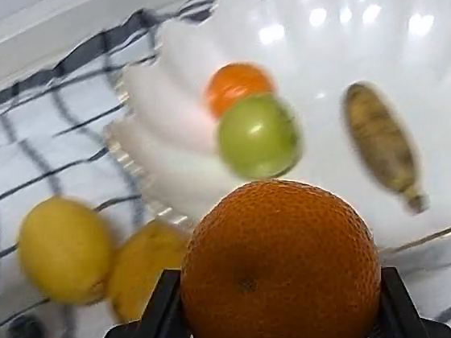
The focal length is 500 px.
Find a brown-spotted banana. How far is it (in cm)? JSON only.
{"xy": [384, 145], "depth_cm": 27.2}
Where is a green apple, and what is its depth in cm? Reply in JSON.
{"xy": [259, 134], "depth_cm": 27.4}
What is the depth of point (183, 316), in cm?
10.6
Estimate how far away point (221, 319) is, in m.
0.10
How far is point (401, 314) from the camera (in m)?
0.09
